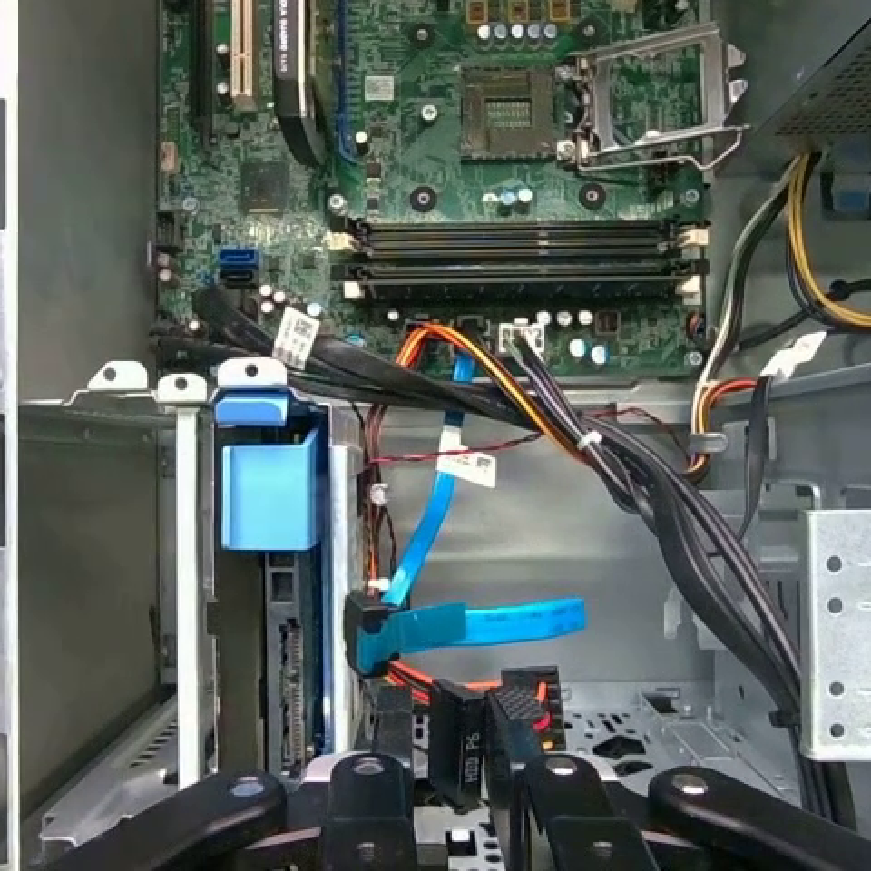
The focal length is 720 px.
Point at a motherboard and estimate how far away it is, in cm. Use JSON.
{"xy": [371, 173], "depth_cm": 32.3}
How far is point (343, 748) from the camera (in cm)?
18.9
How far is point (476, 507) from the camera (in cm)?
33.8
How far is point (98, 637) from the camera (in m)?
0.264
